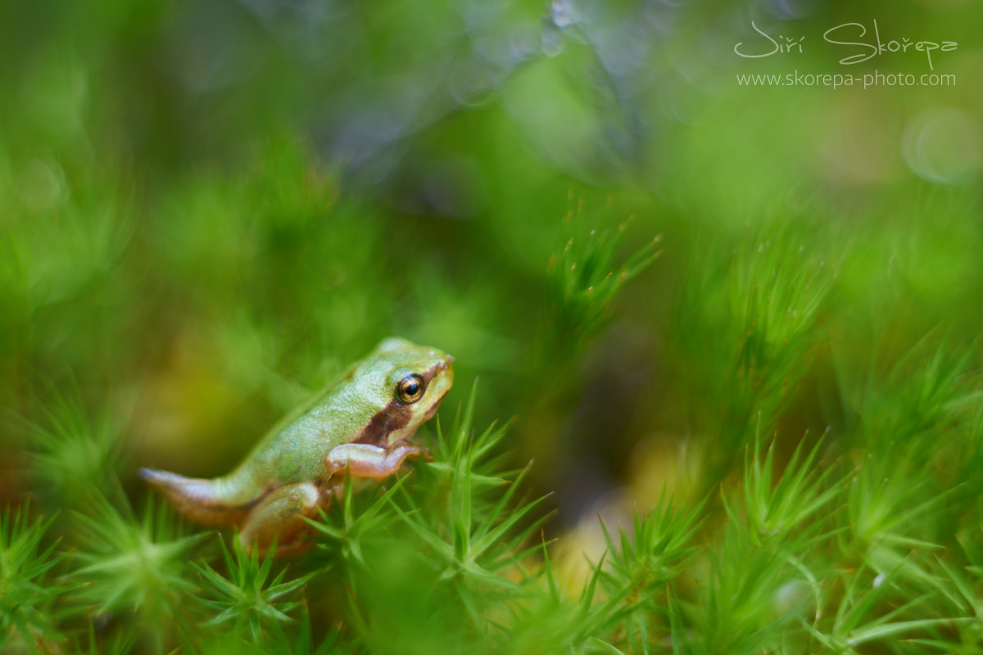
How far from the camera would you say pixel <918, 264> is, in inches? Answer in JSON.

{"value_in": 2.2}

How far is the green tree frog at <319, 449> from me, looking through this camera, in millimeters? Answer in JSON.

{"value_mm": 47}

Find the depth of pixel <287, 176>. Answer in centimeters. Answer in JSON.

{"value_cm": 5.4}

